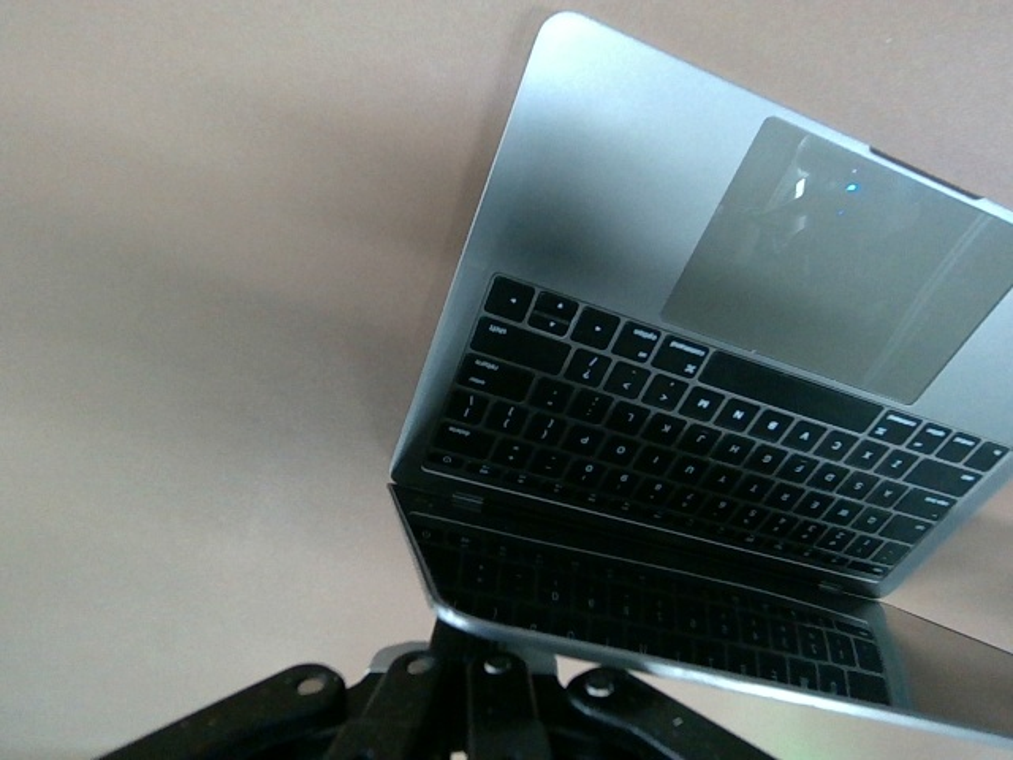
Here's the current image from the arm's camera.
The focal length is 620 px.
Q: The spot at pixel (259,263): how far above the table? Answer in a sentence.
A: Measured up from the table, the spot at pixel (259,263) is at 0 mm.
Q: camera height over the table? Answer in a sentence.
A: The lens's height over the table is 232 mm.
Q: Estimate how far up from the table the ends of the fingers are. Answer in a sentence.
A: The fingertips are 126 mm off the table.
